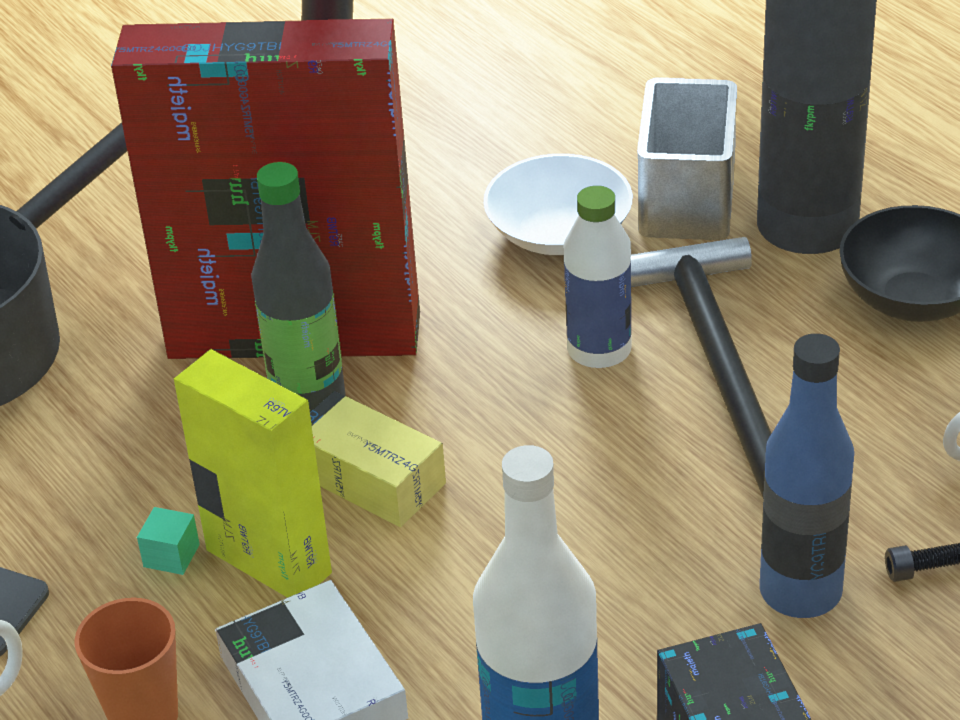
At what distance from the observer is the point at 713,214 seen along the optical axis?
189.7 cm

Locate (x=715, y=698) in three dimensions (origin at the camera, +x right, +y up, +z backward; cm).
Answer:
(14.0, -20.1, -132.2)

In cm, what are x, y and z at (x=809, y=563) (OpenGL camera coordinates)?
(23.0, -14.2, -155.1)

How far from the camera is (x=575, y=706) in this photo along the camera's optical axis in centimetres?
139.0

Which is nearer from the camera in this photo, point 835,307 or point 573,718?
point 573,718

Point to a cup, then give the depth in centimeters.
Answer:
(126, 647), 154.0 centimeters

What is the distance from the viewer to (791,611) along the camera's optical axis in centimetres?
158.7

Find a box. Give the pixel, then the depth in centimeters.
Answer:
(310, 662), 154.0 centimeters

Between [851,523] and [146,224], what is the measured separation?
0.591 m

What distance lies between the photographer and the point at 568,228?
1.931m

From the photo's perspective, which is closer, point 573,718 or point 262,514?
point 573,718

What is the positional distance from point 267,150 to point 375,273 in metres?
0.142

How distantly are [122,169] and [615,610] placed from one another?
2.308 feet

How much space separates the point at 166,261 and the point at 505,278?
11.77 inches

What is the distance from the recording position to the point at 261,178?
5.343 ft

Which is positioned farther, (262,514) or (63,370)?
(63,370)

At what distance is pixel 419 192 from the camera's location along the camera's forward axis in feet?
6.520

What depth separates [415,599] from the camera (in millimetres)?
1621

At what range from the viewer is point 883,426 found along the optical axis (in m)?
1.732
